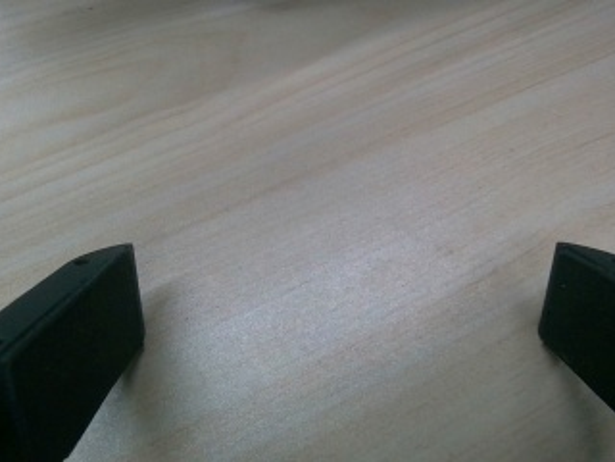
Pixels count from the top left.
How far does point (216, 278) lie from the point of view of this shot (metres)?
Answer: about 0.103 meters
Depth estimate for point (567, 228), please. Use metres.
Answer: about 0.113 meters
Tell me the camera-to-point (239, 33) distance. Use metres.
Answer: about 0.143 meters
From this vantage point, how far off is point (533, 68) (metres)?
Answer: about 0.141 meters
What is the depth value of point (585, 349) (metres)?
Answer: about 0.077 meters
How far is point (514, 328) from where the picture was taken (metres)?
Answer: about 0.100 meters
